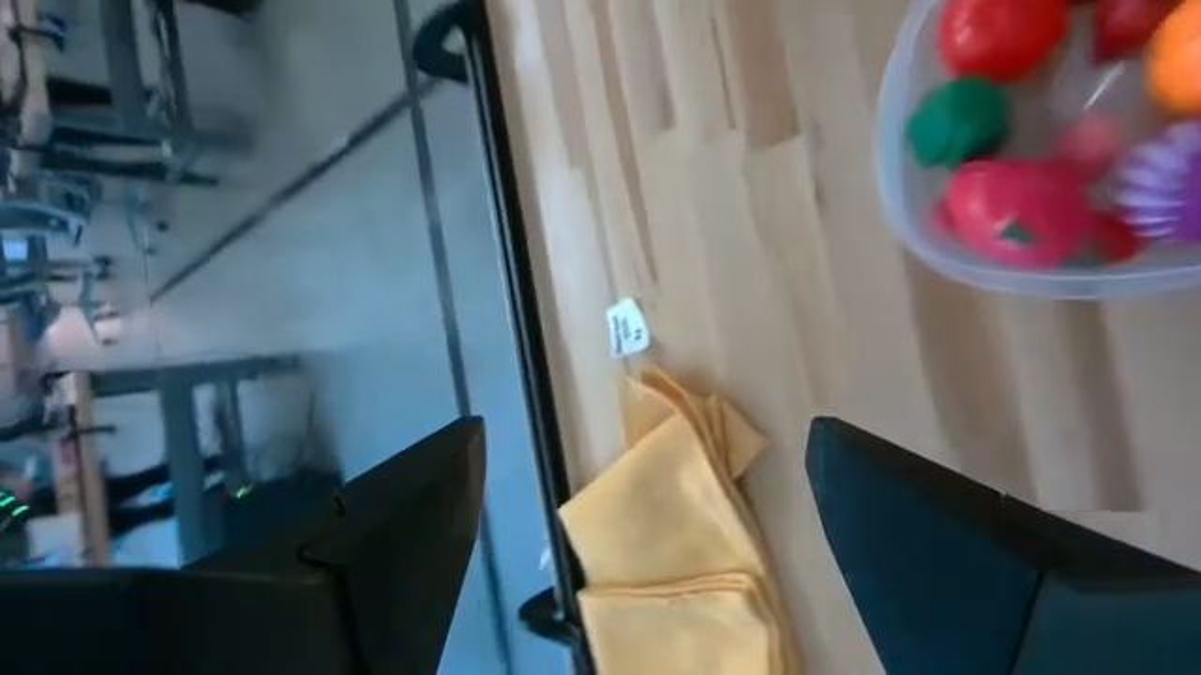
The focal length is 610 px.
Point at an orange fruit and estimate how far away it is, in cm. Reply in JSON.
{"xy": [1173, 49], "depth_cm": 24.5}
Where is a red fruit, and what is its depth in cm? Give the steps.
Location: (1023, 222)
Edge pixels: (1019, 162), (1019, 267)
Apparent span = 267 - 162 = 105 px
True span ≈ 4.9 cm
Depth = focal length · true span / apparent span = 610 · 4.9 / 105 = 28.5 cm
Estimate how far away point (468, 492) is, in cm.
9.4
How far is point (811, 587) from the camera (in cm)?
41.5
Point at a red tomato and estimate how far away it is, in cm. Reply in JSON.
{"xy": [999, 34], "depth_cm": 27.8}
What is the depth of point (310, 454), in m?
3.007
